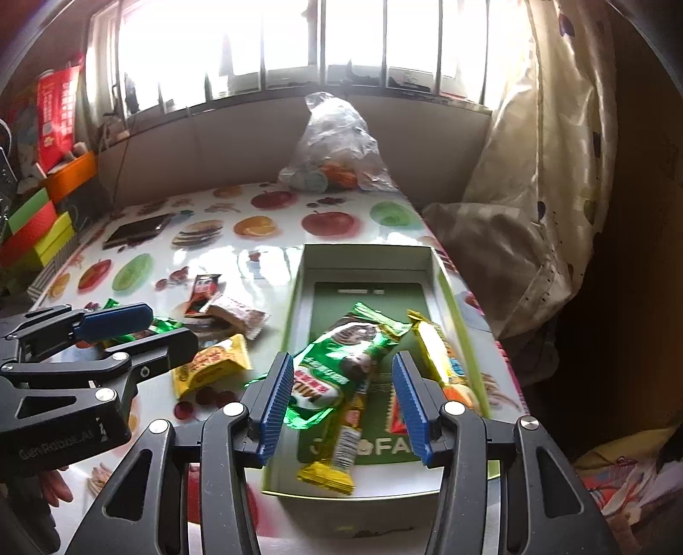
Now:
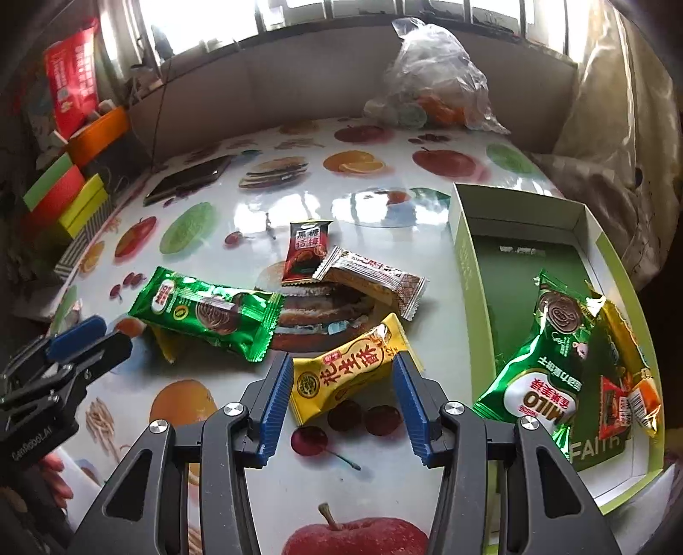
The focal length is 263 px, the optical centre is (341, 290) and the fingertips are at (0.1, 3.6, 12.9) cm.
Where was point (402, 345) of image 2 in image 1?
[239, 353]
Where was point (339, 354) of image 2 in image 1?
[200, 355]
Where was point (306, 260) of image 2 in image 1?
[200, 300]
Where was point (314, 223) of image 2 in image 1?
[209, 275]
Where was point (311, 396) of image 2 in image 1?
[184, 380]
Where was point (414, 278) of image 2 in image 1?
[260, 313]
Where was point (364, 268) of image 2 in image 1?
[228, 306]
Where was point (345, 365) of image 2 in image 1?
[202, 360]
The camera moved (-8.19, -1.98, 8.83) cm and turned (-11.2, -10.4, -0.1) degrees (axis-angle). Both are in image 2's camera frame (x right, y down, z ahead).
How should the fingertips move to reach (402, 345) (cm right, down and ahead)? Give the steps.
In image 1: (239, 353)
Lens distortion: too large to triangulate
Depth ~ 14.2 cm
Right of the camera ~ 3.5 cm
Down from the camera ~ 3.1 cm
From the fingertips = (right, down, depth) - fingertips = (3.5, 3.1, 14.2) - (0.1, 3.6, 12.9) = (3.4, -0.5, 1.3) cm
Would the fingertips close on that exact spot? maybe
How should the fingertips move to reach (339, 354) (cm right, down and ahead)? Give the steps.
In image 1: (200, 355)
Lens distortion: too large to triangulate
Depth ~ 13.6 cm
Right of the camera = (x - centre x) * depth / focal length = (339 - 341) * 13.6 / 263 = -0.1 cm
Down from the camera = (y - centre y) * depth / focal length = (354 - 290) * 13.6 / 263 = 3.3 cm
From the fingertips = (right, down, depth) - fingertips = (-0.1, 3.3, 13.6) - (0.1, 3.6, 12.9) = (-0.2, -0.3, 0.7) cm
Would the fingertips close on that exact spot? maybe
